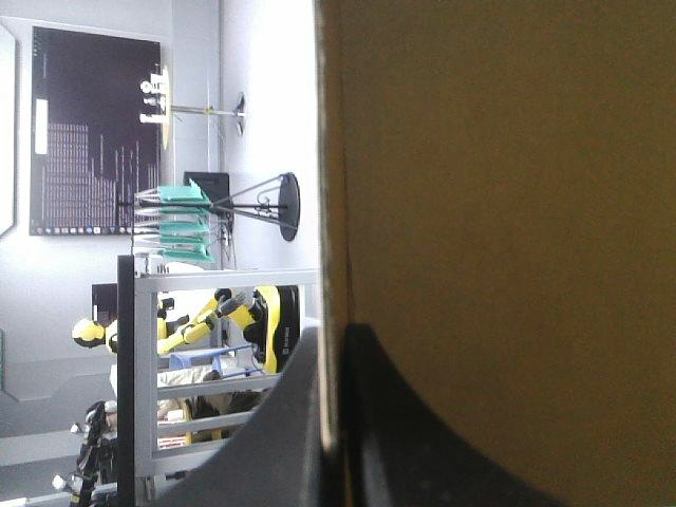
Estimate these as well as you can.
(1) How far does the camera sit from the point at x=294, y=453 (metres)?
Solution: 0.07
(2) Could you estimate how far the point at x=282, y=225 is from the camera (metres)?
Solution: 3.76
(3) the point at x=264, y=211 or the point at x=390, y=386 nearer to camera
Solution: point at x=390, y=386
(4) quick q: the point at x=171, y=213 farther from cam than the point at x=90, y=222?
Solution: No
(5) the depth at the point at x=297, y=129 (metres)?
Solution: 3.62
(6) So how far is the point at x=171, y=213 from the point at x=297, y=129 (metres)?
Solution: 1.10
